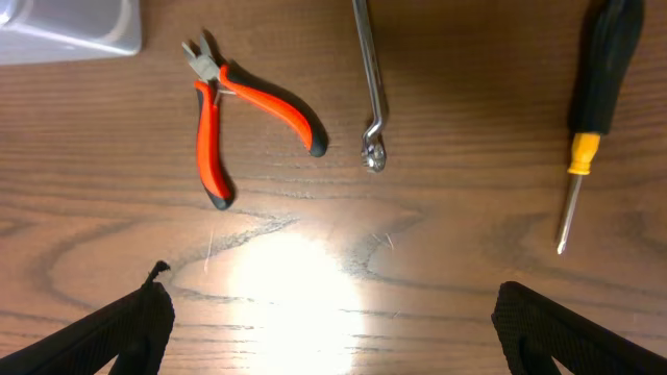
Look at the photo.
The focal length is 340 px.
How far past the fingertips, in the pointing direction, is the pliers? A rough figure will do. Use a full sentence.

Ignoring sideways offset, the pliers are ahead of the fingertips along the gripper's axis by 0.14 m.

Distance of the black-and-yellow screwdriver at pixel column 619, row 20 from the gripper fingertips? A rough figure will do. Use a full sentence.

The Euclidean distance from the gripper fingertips to the black-and-yellow screwdriver is 0.21 m.

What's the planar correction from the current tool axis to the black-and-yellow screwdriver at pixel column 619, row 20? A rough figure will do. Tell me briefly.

It's 0.15 m right and 0.08 m up.

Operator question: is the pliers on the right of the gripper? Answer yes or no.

No.

